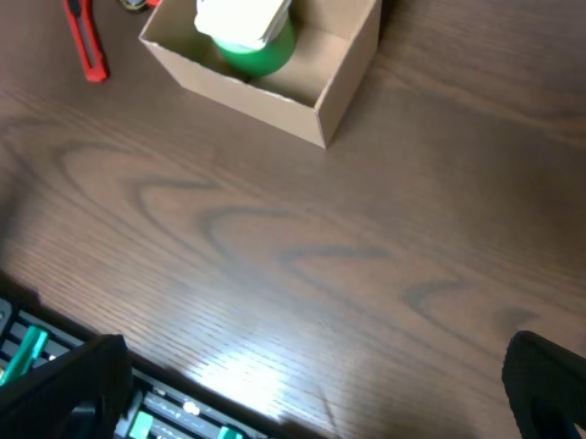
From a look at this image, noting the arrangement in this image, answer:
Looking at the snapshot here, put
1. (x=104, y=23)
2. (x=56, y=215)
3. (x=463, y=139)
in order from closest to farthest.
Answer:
(x=463, y=139)
(x=56, y=215)
(x=104, y=23)

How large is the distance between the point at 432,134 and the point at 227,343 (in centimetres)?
31.1

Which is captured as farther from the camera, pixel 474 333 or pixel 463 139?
pixel 463 139

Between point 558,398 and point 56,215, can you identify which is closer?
point 558,398

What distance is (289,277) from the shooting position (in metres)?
0.418

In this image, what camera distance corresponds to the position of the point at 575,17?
1.363 feet

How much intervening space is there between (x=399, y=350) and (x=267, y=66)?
1.093ft

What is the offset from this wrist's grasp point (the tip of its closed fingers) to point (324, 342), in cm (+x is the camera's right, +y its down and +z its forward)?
(2.7, 9.0, 30.7)

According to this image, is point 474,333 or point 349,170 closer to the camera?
point 474,333

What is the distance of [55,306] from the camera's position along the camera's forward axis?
455 millimetres

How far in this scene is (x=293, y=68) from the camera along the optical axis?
45.6 cm

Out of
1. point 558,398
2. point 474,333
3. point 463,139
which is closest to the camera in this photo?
point 558,398

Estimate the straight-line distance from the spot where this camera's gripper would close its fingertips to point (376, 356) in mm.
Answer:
323

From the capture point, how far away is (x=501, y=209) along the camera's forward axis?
1.296 ft

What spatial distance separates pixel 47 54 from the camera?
0.514 m

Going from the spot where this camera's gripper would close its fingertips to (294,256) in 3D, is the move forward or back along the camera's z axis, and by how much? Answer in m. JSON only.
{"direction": "forward", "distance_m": 0.326}

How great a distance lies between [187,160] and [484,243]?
1.097 ft

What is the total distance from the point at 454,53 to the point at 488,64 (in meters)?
0.039

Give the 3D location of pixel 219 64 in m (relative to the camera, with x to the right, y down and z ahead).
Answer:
(-0.086, -0.183, 0.468)

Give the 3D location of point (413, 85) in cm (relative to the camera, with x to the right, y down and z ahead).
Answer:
(13.4, -14.9, 43.2)

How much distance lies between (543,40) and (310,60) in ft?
0.848

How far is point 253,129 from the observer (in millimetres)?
452

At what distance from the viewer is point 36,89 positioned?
0.508 m

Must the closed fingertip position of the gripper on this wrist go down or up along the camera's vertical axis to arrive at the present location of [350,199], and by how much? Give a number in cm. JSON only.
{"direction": "up", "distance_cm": 5.6}

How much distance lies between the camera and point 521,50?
41.9cm

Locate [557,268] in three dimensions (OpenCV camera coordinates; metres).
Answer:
(0.262, 0.049, 0.377)

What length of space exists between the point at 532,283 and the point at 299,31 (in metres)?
0.375
